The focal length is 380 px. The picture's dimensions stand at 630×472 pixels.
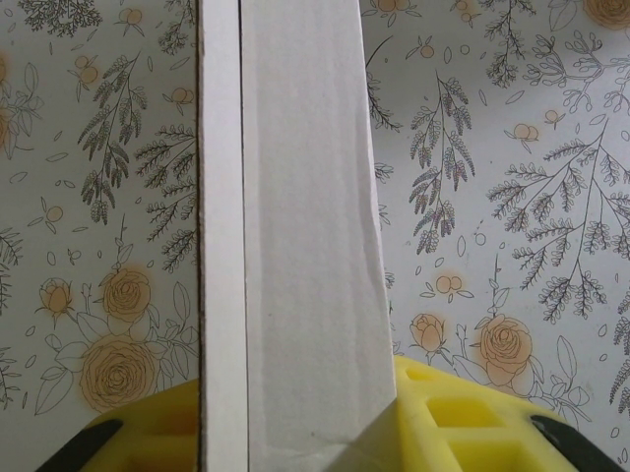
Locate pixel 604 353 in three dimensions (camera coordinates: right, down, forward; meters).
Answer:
(0.144, 0.059, 0.191)

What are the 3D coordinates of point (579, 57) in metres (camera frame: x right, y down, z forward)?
(0.156, -0.107, 0.226)

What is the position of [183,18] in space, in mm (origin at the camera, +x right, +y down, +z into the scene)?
(-86, -139, 242)

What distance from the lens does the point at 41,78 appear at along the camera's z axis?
0.775ft

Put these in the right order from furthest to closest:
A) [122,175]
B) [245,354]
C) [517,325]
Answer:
1. [122,175]
2. [517,325]
3. [245,354]

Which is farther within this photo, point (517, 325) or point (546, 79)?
point (546, 79)

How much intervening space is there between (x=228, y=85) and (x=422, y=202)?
0.158 metres

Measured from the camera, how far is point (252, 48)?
0.077 metres

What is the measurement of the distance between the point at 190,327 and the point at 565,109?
0.798 feet

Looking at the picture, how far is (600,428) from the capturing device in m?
0.184

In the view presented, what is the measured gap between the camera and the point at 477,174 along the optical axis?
0.213m

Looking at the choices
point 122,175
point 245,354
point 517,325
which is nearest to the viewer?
point 245,354

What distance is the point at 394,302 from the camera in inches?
7.87

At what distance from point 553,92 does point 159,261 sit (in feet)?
0.803

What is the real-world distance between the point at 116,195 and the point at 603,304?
27.0 centimetres

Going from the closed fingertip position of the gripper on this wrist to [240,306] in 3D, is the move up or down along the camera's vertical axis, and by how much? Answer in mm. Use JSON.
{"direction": "up", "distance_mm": 23}

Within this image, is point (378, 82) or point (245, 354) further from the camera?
point (378, 82)

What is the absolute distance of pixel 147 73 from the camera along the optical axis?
234 mm

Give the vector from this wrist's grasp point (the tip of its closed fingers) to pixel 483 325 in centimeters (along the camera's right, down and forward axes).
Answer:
(8.3, 1.2, 10.2)

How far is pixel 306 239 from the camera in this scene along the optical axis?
0.071 m

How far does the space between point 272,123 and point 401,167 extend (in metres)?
0.153

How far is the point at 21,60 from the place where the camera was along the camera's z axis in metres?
0.239

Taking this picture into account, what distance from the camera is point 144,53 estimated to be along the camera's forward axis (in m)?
0.238

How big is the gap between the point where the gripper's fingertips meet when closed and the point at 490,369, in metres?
0.133

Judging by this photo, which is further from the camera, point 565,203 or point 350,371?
point 565,203

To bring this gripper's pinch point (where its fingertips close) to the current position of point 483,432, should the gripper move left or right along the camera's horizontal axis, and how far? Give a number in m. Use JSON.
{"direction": "right", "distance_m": 0.024}

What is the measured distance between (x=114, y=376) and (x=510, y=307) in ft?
0.682
